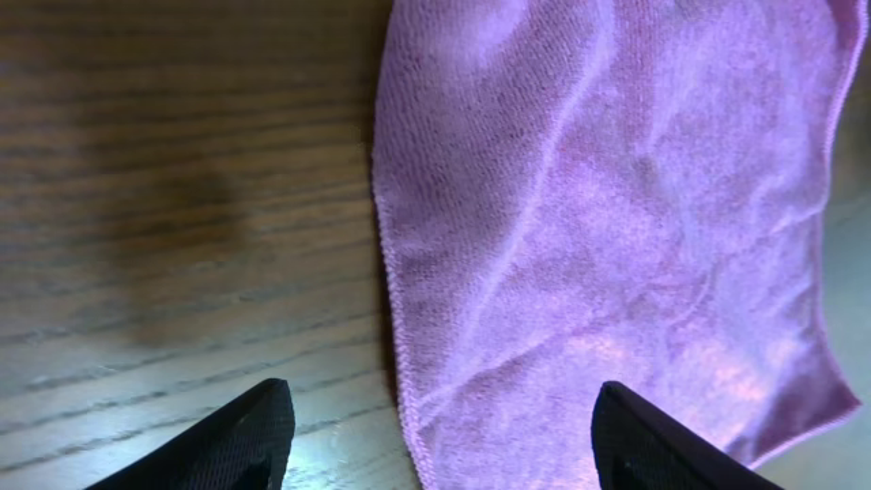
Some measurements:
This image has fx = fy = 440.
Relative to the end effector, the cloth at (606, 129) falls on the right.
The cloth at (606, 129) lies ahead of the gripper tips, along the gripper axis, by 11.6 centimetres.
Seen from the hand camera, aiming at the cloth at (606, 129) calls for a shift up.
